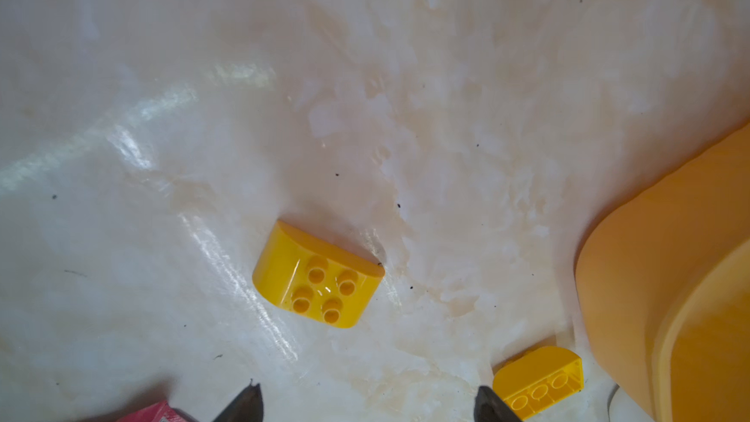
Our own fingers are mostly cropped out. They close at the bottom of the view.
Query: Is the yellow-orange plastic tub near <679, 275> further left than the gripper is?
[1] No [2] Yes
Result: [1] No
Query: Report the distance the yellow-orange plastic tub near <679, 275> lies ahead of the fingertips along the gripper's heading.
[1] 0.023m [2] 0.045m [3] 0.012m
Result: [2] 0.045m
